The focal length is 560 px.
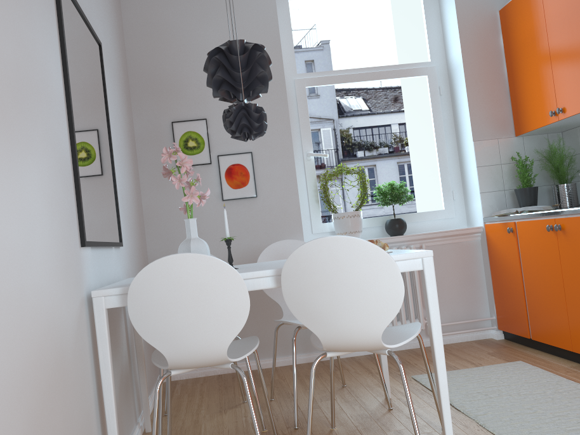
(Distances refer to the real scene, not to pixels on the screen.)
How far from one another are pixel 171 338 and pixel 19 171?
0.82 meters

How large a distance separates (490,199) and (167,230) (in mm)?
2297

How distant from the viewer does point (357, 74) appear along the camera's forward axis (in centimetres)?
426

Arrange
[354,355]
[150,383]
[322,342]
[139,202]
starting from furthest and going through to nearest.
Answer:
[354,355] → [139,202] → [150,383] → [322,342]

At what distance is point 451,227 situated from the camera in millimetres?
4319

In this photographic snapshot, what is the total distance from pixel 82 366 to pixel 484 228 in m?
3.07

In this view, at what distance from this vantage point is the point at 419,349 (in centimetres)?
398

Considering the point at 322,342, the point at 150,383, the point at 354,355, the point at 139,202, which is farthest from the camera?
the point at 354,355

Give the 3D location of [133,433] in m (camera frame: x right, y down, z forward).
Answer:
(-0.73, 1.01, 2.59)

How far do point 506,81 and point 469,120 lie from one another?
40cm

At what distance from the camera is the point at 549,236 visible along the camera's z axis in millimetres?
3293

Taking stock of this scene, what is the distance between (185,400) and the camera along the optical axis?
10.8 feet

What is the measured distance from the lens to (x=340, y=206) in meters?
4.21

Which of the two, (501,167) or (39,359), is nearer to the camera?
(39,359)

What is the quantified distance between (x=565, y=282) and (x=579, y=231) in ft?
1.10

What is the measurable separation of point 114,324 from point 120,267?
0.39 meters

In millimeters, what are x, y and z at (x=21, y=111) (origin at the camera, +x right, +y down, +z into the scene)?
(-745, -294, 1527)

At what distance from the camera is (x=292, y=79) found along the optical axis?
13.9 ft

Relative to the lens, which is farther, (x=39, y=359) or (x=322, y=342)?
(x=322, y=342)

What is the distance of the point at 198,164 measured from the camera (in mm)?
3917

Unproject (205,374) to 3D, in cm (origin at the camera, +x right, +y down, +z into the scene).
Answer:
(-58, 108, 384)

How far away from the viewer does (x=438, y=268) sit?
13.5 feet

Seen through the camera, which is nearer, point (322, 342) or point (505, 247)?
point (322, 342)
